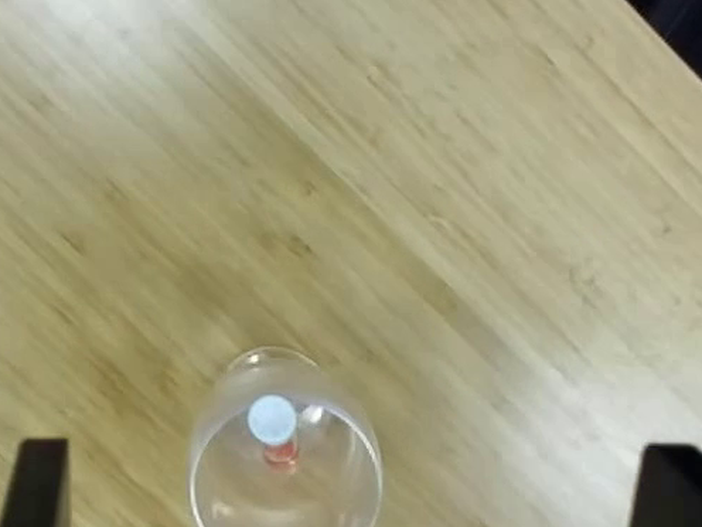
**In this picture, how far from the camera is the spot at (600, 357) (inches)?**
22.5

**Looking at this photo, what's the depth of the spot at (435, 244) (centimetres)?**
55.4

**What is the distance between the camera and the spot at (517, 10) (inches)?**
21.5

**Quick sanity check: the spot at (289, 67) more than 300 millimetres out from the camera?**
yes

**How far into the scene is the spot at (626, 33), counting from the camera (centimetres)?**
55.3

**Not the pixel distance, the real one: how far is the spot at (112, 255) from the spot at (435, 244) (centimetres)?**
16.7

